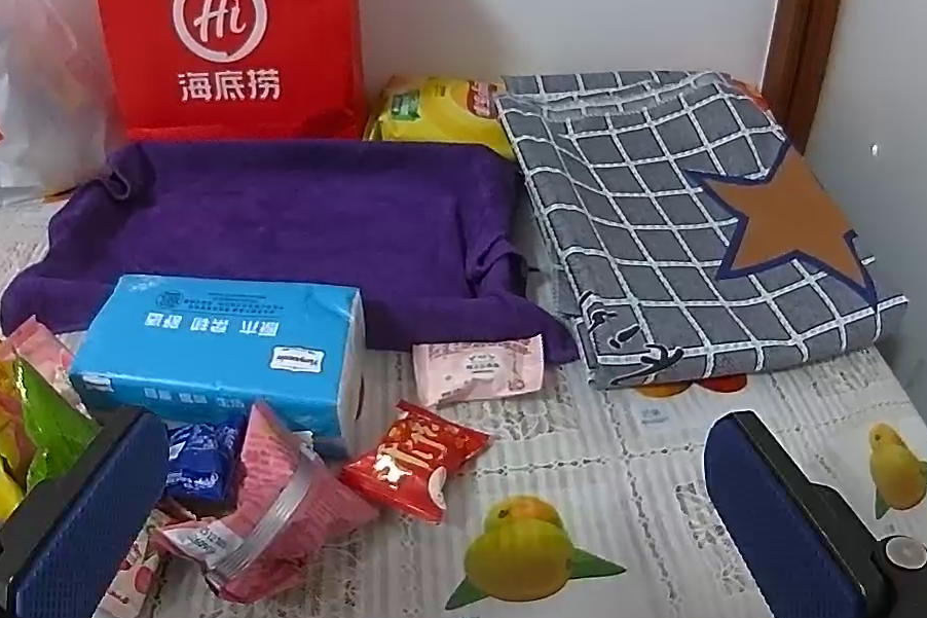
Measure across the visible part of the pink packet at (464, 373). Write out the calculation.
Real size ≈ 7.6 cm
Opposite edges: (414, 377), (544, 368)
Apparent size = sqrt((544 - 414)^2 + (377 - 368)^2) = 130 px
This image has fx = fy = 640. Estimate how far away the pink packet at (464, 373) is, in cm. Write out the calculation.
Distance = focal length * real size / apparent size = 640 * 7.6 / 130 = 37.4 cm
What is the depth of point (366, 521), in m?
0.282
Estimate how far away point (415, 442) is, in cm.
30.9
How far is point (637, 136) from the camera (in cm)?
54.7
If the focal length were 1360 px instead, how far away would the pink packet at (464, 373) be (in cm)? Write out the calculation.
Distance = focal length * real size / apparent size = 1360 * 7.6 / 130 = 79.5 cm
